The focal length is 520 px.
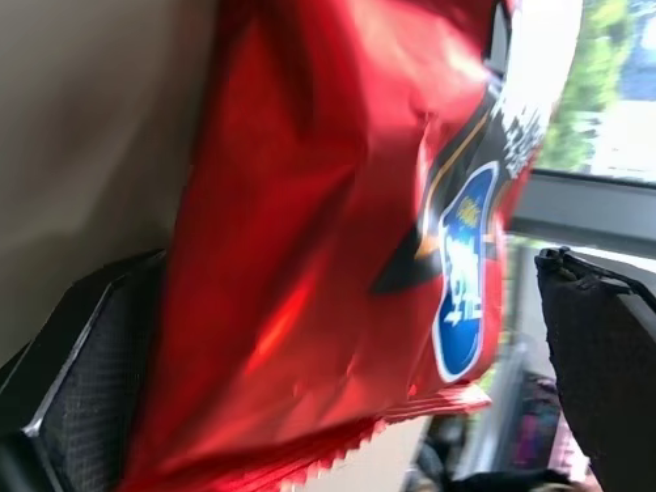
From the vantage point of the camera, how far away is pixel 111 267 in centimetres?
7.9

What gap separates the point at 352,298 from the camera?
0.081 meters

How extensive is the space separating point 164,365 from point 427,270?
4.5cm

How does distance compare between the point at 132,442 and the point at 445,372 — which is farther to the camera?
the point at 445,372

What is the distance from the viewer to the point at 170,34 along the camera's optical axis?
0.275 feet

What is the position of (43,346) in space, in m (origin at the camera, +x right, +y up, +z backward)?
(-0.036, -0.013, -0.064)

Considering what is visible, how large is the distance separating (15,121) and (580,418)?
0.326ft

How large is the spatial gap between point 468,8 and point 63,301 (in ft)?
0.260

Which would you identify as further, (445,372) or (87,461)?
(445,372)

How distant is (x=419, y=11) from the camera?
8.1 centimetres

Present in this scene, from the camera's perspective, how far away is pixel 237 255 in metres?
0.075

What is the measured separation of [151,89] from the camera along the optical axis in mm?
83

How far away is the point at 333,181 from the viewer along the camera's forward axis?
0.240ft

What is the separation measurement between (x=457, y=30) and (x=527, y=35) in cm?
2.5

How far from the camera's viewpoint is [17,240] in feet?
0.234

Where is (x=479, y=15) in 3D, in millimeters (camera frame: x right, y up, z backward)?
(26, 40, -87)

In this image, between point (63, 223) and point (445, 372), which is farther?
point (445, 372)

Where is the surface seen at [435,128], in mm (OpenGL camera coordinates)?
(17, 18, -80)

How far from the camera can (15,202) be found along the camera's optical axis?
70 mm

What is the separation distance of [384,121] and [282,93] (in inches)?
0.61
